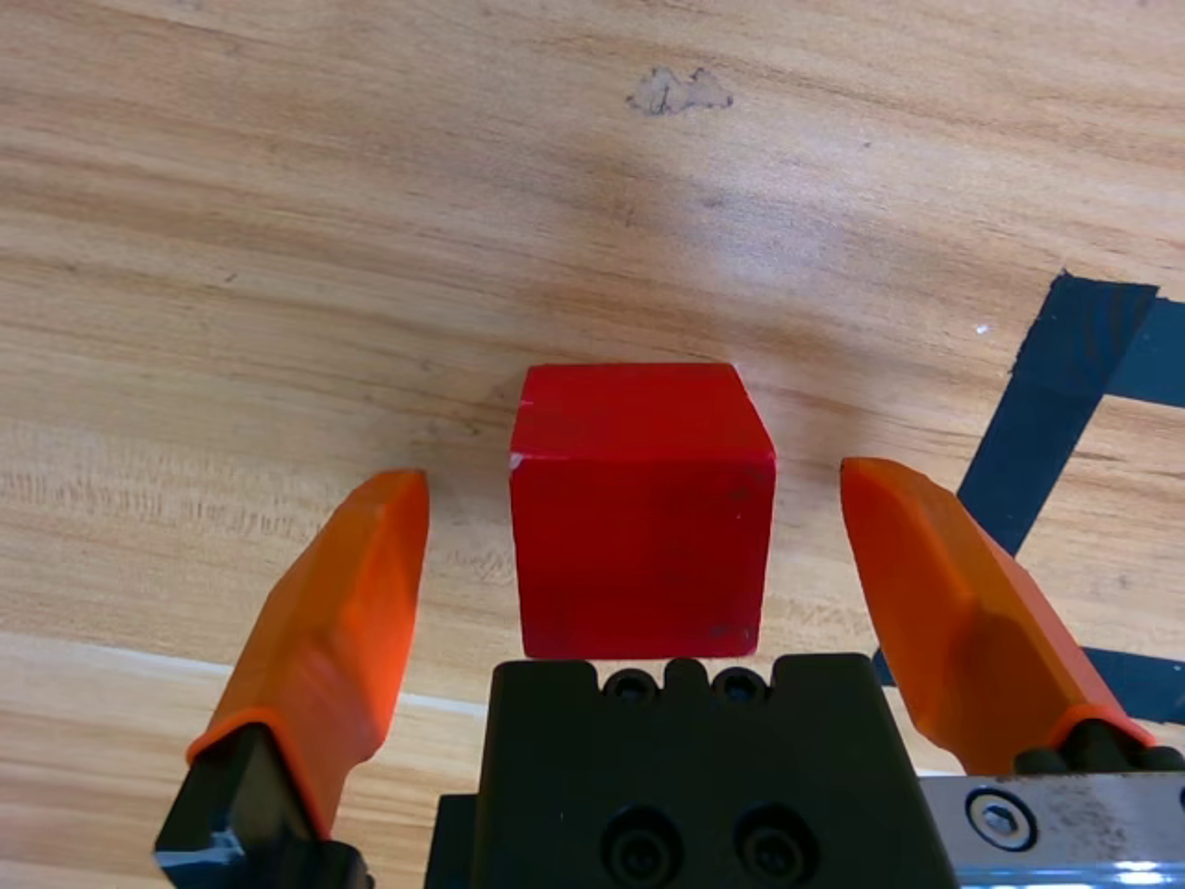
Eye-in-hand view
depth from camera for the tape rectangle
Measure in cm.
about 14.9 centimeters
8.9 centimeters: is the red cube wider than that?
nope
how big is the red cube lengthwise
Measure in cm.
about 5.4 centimeters
